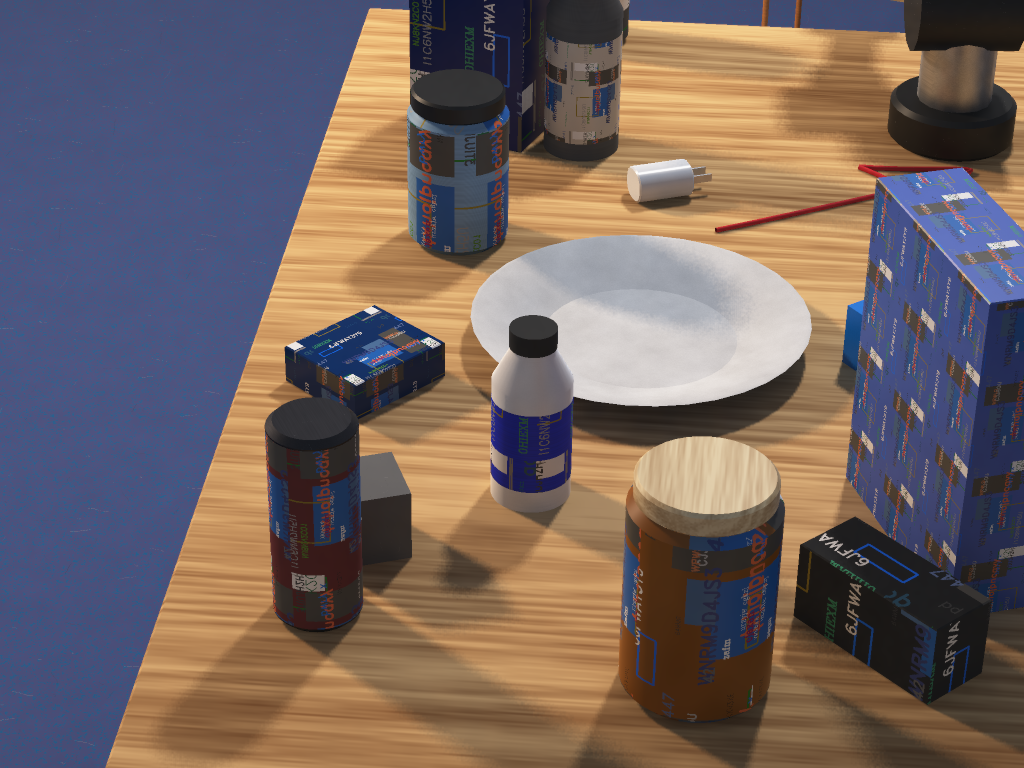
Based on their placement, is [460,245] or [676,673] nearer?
[676,673]

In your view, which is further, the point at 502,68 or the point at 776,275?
the point at 502,68

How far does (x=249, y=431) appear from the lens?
160.4 cm

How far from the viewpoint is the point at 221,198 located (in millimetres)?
3531

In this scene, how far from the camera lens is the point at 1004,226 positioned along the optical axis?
1.401 m

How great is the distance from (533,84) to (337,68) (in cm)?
201.3

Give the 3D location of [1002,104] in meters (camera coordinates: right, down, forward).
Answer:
(0.397, -0.226, 1.968)

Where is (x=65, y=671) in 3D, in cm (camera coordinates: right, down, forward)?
(-47.7, 30.7, 259.6)

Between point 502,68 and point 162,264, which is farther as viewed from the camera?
point 162,264

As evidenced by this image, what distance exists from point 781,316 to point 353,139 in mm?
443

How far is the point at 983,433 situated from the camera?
53.96 inches

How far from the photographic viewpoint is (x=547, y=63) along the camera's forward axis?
1.926 meters

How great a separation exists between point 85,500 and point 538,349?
149.4 centimetres

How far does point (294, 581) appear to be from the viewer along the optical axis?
1.399m

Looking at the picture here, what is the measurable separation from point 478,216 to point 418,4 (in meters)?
0.233

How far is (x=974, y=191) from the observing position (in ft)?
4.719

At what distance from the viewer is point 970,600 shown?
1.366m

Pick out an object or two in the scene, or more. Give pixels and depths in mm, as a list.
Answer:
- box (944,380): 1396 mm
